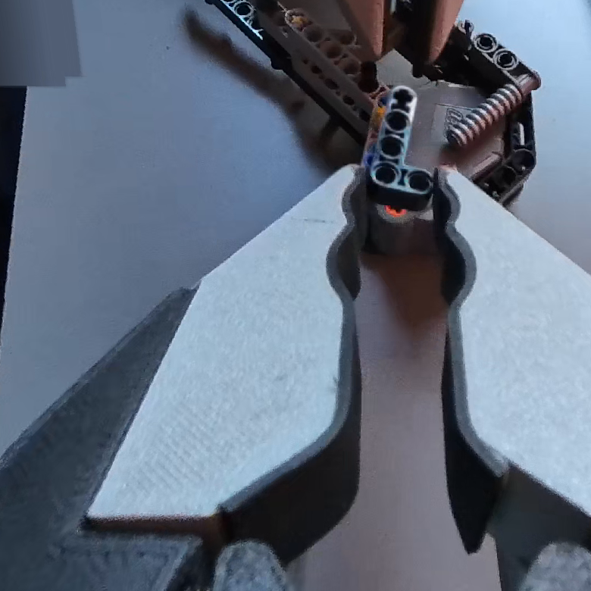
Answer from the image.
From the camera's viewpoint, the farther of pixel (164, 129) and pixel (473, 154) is pixel (164, 129).
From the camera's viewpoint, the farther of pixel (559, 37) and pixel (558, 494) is pixel (559, 37).
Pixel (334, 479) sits 7.5 cm from the camera.
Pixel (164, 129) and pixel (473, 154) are 11.9 cm apart.
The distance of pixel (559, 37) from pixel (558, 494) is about 19.8 cm.
